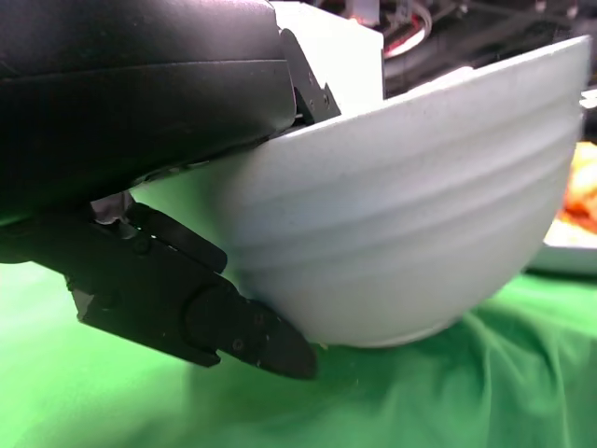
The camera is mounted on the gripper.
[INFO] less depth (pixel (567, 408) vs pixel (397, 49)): Pixel (567, 408).
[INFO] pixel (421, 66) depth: 613.9 cm.
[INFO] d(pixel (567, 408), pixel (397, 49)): 657.2 cm.
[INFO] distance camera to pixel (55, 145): 4.8 cm.
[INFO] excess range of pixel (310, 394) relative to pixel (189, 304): 6.2 cm.
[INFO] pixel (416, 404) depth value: 13.4 cm.
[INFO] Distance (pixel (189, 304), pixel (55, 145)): 4.0 cm.
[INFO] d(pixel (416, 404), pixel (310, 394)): 3.9 cm.
